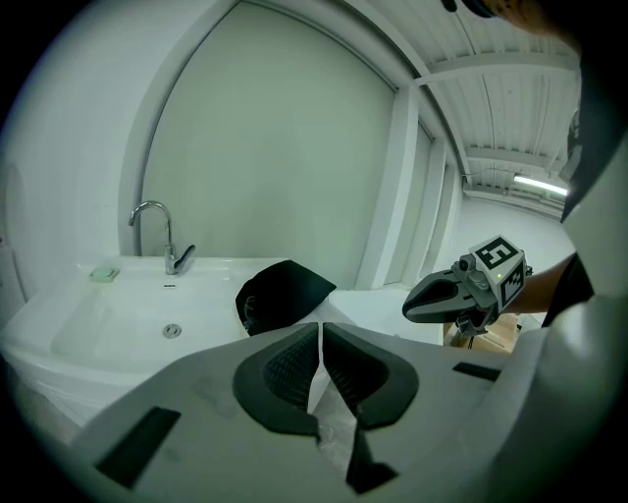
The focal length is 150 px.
The depth of point (421,217) is 161.7 cm.
Of point (331,253) and point (251,139), the one farther from the camera is point (331,253).
Looking at point (331,156) and point (255,197), the one further back is point (331,156).
In camera coordinates, point (249,271) has a depth of 59.5 cm.
The range from the camera to point (368,272) is 123.0 cm.
From point (421,217) to point (331,156) it is 148.9 cm.
Measured point to point, point (368,272) and point (255,197) are 103.6 cm apart.
